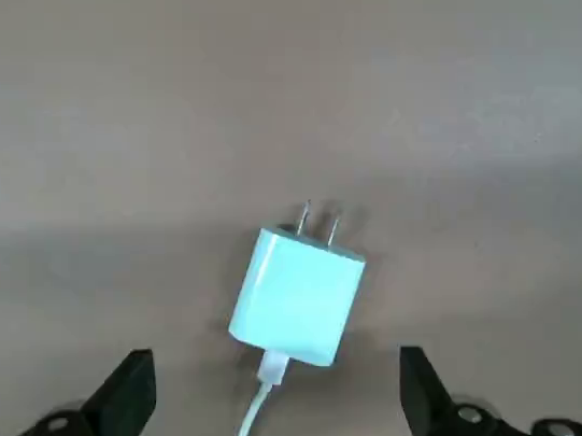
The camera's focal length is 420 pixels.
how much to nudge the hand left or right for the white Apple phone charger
Should be 6 mm to the right.
